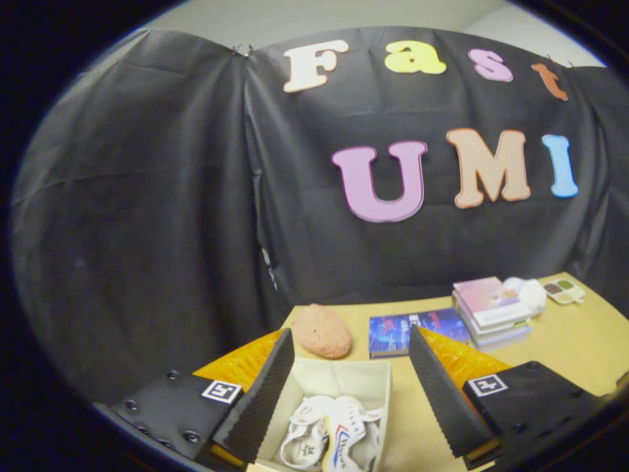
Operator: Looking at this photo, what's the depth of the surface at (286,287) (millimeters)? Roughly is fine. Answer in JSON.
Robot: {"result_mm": 944}
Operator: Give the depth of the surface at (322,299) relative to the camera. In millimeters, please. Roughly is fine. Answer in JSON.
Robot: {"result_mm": 930}
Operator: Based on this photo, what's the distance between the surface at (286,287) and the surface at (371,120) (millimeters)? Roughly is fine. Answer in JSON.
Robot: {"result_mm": 815}
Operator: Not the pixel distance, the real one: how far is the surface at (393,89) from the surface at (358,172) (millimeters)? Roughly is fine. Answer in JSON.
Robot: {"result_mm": 397}
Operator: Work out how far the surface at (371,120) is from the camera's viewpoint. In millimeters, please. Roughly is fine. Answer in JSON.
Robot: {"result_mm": 697}
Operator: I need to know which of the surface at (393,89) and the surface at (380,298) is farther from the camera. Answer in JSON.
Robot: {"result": "surface at (380,298)"}
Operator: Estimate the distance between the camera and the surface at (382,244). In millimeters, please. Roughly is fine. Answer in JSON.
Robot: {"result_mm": 803}
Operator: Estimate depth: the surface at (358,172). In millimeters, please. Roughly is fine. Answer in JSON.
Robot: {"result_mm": 763}
